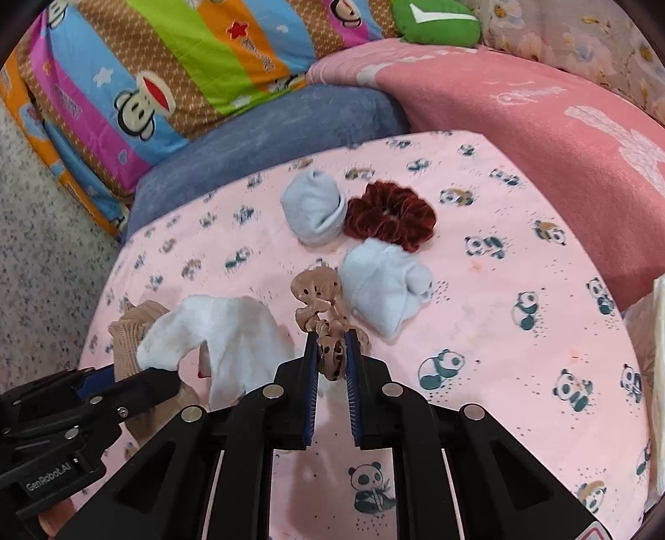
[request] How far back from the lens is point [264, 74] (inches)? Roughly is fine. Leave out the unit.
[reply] 26
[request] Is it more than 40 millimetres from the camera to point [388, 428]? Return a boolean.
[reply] true
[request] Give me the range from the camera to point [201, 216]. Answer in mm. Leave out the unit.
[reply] 350
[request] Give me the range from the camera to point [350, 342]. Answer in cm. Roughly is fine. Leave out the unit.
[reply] 11
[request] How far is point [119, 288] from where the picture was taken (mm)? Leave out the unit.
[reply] 328
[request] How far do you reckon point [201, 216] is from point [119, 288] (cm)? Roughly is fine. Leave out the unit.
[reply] 19
